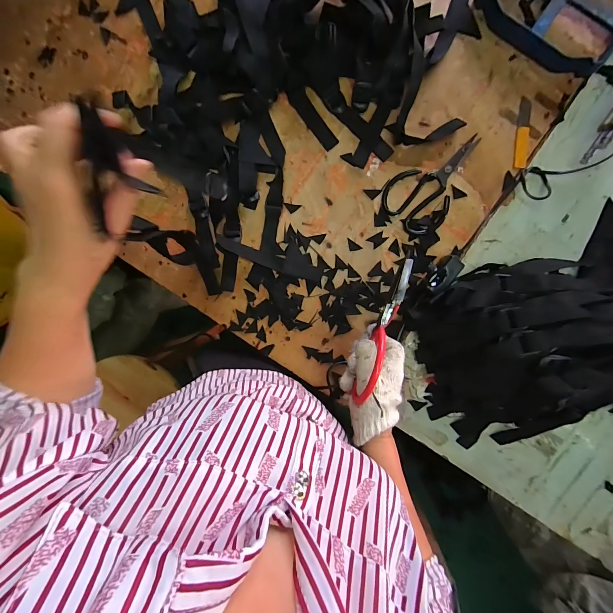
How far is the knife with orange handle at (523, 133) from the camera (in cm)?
49.5
